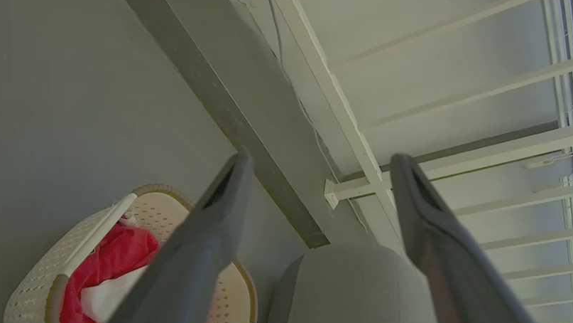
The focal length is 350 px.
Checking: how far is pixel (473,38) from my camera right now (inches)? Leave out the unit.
32.9
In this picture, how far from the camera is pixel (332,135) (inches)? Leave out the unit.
45.6
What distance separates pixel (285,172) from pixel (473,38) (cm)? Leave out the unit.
58.6
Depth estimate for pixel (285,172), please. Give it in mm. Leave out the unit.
897
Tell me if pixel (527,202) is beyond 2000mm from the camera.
no
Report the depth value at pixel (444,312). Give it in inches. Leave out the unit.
2.6
